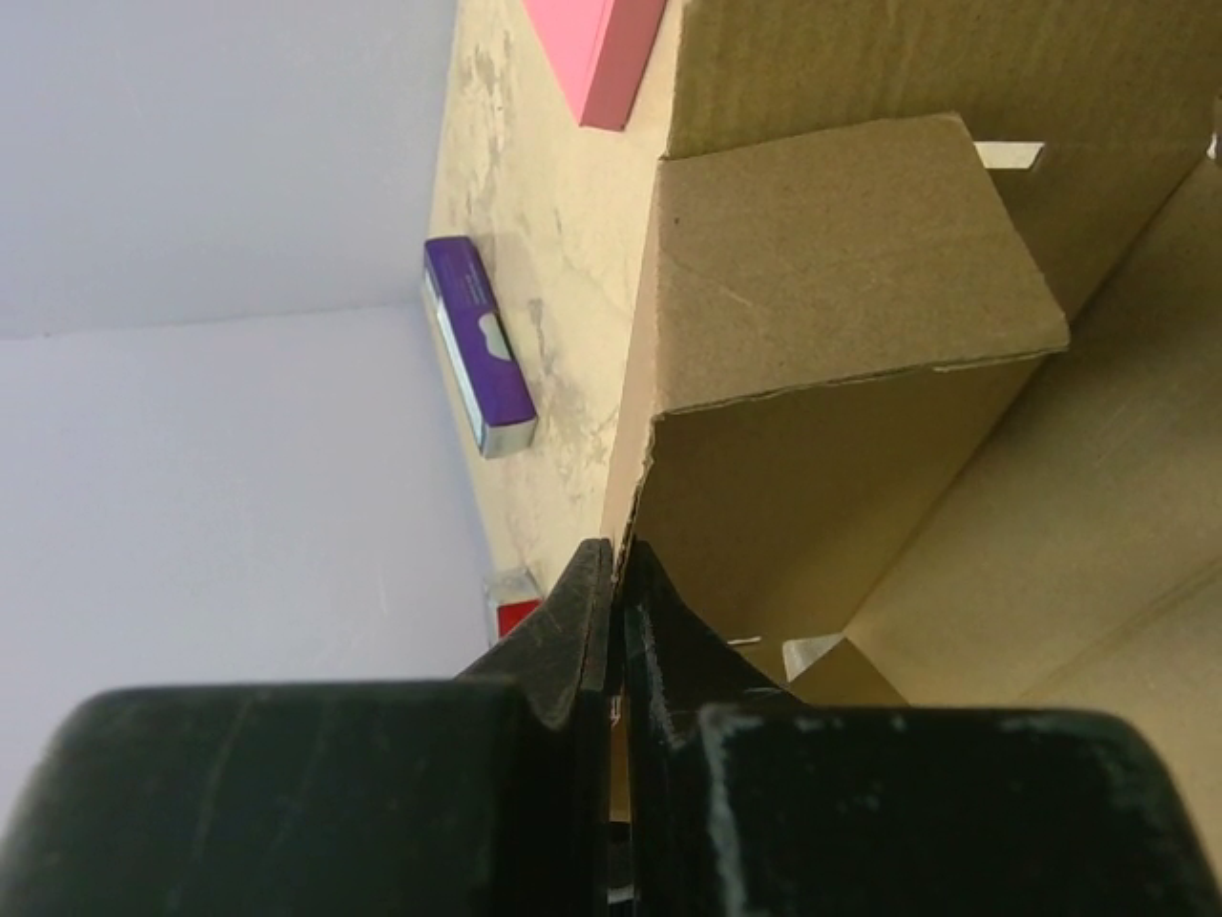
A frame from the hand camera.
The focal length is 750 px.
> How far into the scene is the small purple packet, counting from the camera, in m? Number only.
0.600
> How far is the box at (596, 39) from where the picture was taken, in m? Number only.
0.312
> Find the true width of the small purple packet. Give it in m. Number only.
0.049
